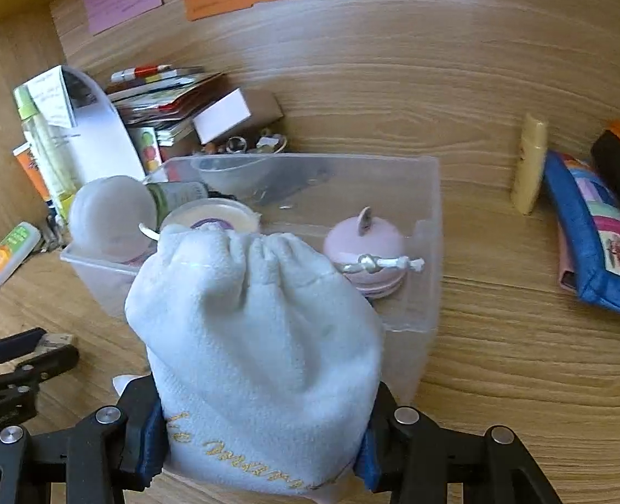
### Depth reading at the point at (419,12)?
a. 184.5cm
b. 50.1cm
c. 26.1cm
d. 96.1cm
c

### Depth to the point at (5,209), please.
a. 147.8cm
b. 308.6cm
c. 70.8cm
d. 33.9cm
d

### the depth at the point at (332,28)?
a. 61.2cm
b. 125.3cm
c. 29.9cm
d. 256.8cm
c

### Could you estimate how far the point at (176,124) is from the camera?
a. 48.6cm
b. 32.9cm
b

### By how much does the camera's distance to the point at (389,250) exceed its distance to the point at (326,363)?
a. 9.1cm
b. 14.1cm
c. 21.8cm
b

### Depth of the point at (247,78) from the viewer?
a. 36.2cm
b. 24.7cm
a

